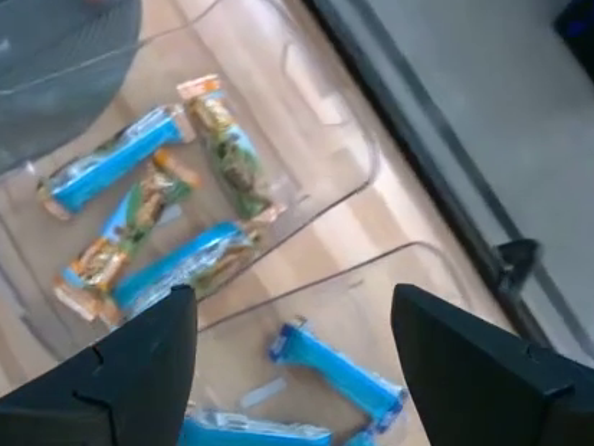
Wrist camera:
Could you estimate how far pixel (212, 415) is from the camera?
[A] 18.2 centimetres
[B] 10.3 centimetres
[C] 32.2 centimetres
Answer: [C]
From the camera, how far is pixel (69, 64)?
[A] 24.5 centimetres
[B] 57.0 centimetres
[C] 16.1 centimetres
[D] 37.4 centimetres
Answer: [D]
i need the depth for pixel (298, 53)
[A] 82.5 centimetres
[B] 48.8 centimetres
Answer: [B]
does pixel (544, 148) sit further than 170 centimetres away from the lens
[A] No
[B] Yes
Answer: [B]
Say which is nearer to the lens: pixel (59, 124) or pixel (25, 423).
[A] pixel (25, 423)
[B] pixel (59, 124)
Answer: [A]
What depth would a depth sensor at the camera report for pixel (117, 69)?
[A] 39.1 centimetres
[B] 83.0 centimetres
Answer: [A]
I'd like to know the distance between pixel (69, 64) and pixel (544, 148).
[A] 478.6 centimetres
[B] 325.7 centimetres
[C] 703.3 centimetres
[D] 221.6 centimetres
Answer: [D]
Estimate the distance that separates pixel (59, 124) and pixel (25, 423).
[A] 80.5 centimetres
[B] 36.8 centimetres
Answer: [B]
